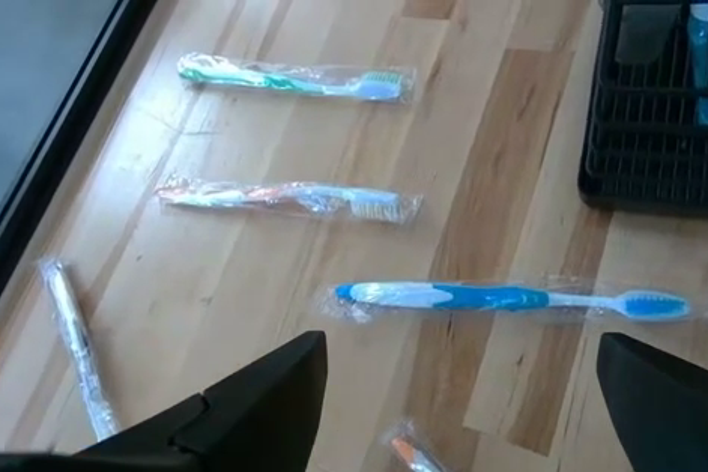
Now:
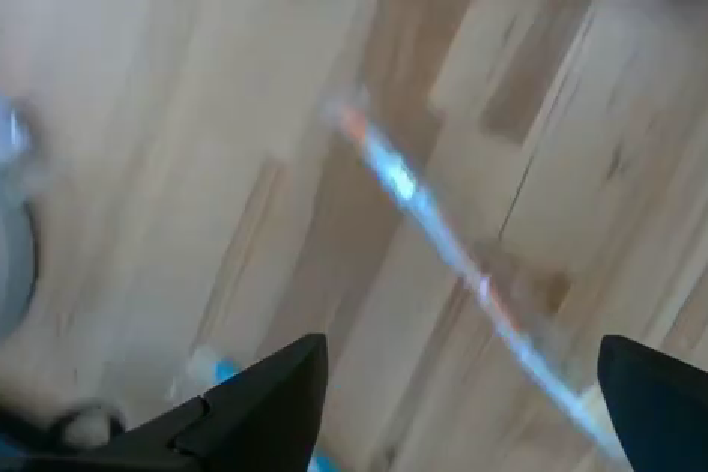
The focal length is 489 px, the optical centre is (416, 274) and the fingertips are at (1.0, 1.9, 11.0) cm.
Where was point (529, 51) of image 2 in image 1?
[538, 377]
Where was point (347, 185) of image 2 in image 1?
out of view
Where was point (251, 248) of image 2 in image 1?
out of view
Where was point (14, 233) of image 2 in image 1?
out of view
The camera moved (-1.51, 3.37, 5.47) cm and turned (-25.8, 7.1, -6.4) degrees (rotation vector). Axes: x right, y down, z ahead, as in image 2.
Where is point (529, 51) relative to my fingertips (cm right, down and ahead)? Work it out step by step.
Match in image 1: (538, 377)
Lens distortion: small
Corrected for the turn = (538, 377) rotated by (25.8, -7.1, 6.4) degrees = (475, 163)
Shift in y = 163 - 51 = 112 px
Pixels from centre = 163 - 274 = -111 px
Depth = (focal length · move down - pixels from centre · move ahead) / shift = (489 · 3.37 - (-111) · 5.47) / 112 = (1647.93 - (-607.17)) / 112 = 2255.1 / 112 = 20.1 cm
Right of the camera = (x - centre x) · depth / focal length = (529 - 416) · 20.1 / 489 = 4.6 cm
Down from the camera = (y - centre y) · depth / focal length = (51 - 274) · 20.1 / 489 = -9.2 cm
From the fingertips = (right, down, depth) - fingertips = (4.6, -9.2, 20.1) - (1.0, 1.9, 11.0) = (3.6, -11.1, 9.1) cm
Is that point where the fingertips would close? no
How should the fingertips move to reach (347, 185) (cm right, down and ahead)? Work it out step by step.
Match in image 1: out of view, so can't triangulate
Depth ≈ 20.9 cm
Right of the camera = (x - centre x) · depth / focal length = (347 - 416) · 20.9 / 489 = -2.9 cm
Down from the camera = (y - centre y) · depth / focal length = (185 - 274) · 20.9 / 489 = -3.8 cm
From the fingertips = (right, down, depth) - fingertips = (-2.9, -3.8, 20.9) - (1.0, 1.9, 11.0) = (-3.9, -5.7, 9.9) cm
Is that point where the fingertips would close? no
